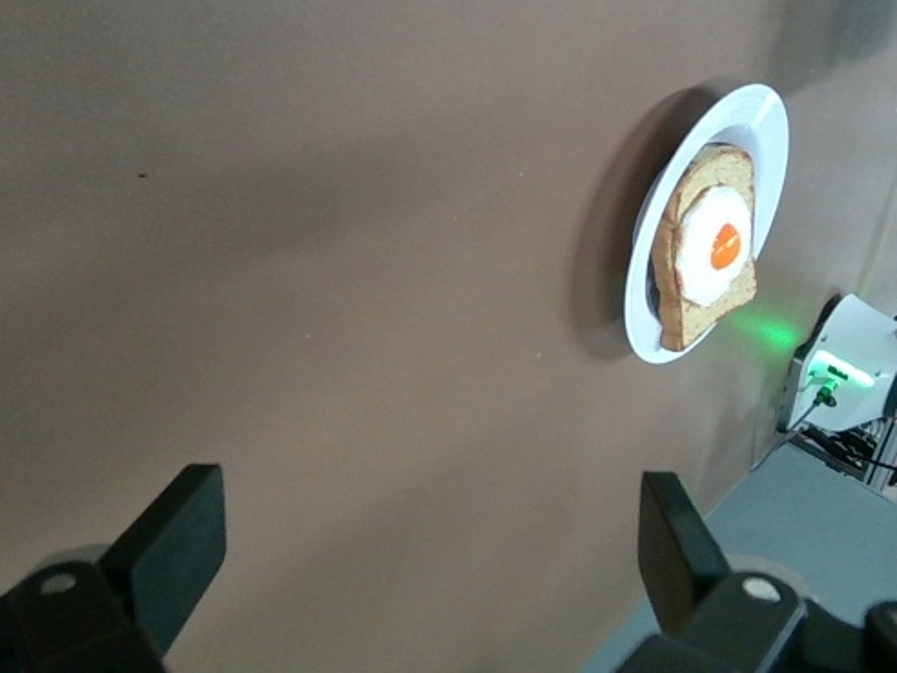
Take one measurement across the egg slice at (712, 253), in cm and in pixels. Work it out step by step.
Real size: about 9.0 cm
Opposite edges: (704, 306), (723, 187)
Size in pixels = sqrt((723 - 704)^2 + (306 - 187)^2) = 121 px
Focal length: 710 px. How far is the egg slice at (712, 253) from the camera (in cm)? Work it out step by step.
Depth = focal length * real size / size in pixels = 710 * 9.0 / 121 = 52.8 cm
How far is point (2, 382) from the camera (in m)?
0.238
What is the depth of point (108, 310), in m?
0.255
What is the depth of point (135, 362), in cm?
27.0
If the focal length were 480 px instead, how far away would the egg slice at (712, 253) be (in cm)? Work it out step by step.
Depth = focal length * real size / size in pixels = 480 * 9.0 / 121 = 35.7 cm
